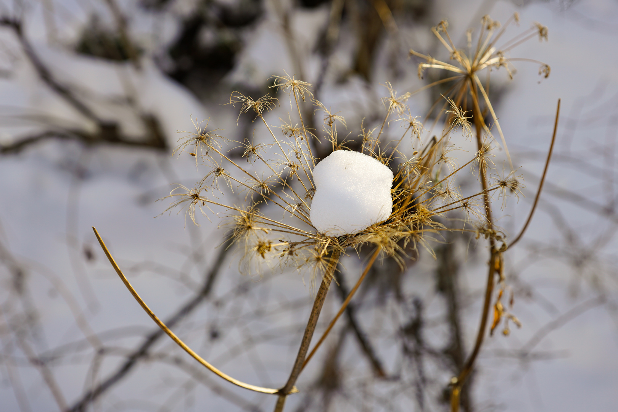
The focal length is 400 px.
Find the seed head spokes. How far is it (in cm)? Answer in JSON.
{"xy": [252, 103], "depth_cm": 13.9}
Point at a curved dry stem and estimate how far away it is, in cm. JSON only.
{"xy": [172, 333], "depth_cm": 12.4}
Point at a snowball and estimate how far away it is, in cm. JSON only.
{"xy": [350, 192], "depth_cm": 13.2}
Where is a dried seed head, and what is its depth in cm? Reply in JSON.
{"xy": [293, 85], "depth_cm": 13.4}
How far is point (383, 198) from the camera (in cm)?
13.1
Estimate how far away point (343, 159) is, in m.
0.14
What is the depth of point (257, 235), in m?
0.13
